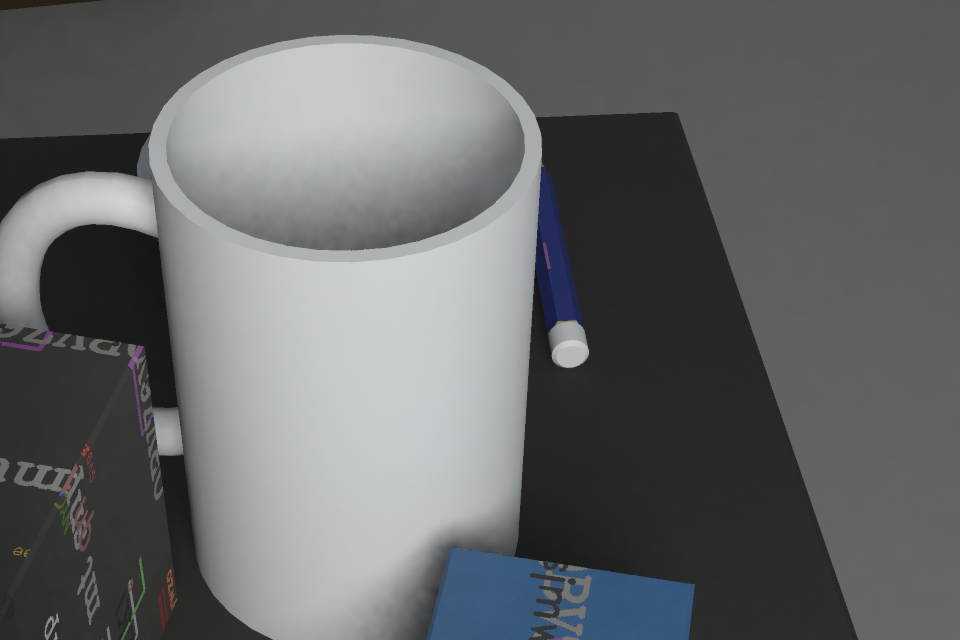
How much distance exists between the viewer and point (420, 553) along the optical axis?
1.104 ft

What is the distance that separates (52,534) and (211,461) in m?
0.05

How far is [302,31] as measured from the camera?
2.12m

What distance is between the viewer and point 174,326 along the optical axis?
1.052 ft

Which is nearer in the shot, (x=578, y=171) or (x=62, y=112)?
(x=578, y=171)

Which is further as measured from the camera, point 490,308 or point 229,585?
point 229,585

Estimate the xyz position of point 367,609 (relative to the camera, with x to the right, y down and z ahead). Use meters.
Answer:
(-0.022, 0.056, 0.343)

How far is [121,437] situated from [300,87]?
0.08 meters

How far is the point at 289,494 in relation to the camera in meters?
0.32

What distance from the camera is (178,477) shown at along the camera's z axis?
387mm

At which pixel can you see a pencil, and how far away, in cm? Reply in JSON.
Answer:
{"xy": [557, 282], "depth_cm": 42.9}

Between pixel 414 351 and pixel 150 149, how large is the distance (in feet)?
0.19

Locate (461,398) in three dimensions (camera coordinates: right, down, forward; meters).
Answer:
(-0.003, 0.014, 0.316)

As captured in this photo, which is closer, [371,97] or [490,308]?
[490,308]

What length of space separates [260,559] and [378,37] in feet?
0.34

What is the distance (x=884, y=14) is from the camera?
2.19 m

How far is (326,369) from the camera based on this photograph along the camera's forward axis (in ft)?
0.99

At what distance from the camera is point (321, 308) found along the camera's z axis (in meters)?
0.29
